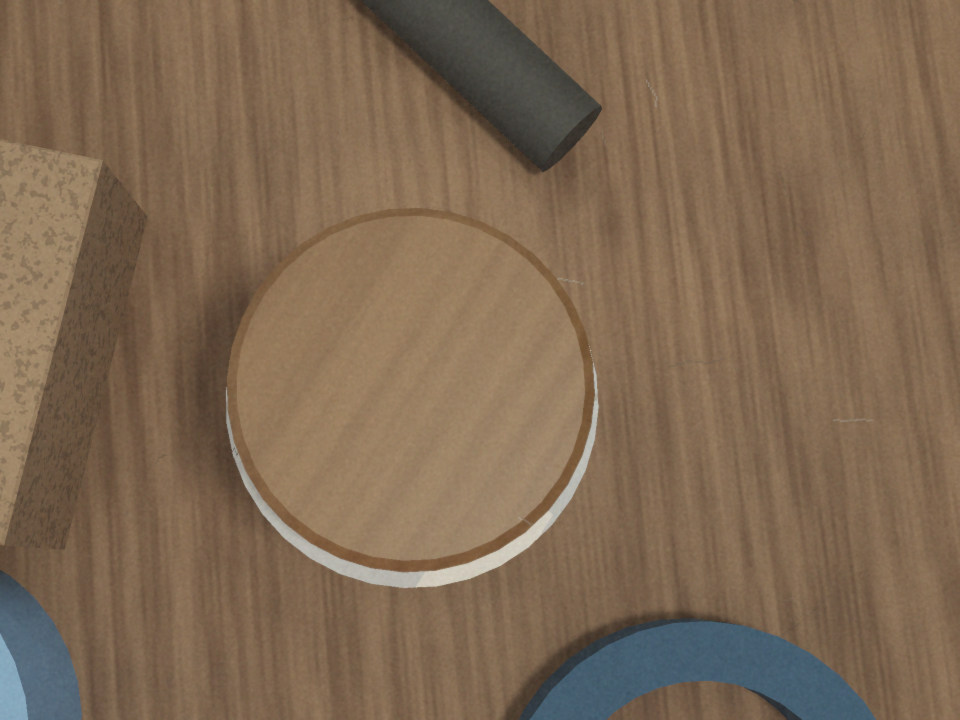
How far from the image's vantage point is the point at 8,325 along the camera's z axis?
1.063ft

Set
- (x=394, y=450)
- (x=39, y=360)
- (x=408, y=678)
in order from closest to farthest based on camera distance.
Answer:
1. (x=394, y=450)
2. (x=39, y=360)
3. (x=408, y=678)

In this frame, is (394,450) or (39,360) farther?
(39,360)

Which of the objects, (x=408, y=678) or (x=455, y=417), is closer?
(x=455, y=417)

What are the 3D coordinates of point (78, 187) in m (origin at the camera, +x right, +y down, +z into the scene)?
(-0.099, -0.042, 0.330)

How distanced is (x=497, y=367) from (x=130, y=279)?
0.583ft

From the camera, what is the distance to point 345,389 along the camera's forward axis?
0.771 feet

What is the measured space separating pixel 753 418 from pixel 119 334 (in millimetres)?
182

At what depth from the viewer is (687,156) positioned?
1.295 ft

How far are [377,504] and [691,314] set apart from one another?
178 mm

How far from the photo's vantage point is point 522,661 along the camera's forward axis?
370 millimetres

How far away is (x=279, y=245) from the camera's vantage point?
38.6 centimetres

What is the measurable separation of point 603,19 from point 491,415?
0.663ft

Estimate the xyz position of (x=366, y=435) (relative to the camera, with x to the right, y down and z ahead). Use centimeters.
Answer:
(-2.0, 1.3, 23.4)

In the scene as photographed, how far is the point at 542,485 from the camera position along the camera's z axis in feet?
0.767

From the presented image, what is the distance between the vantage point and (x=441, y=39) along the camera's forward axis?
1.225ft

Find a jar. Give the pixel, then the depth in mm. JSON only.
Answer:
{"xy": [411, 398], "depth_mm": 235}

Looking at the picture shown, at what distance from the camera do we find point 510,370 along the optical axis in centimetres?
23.7
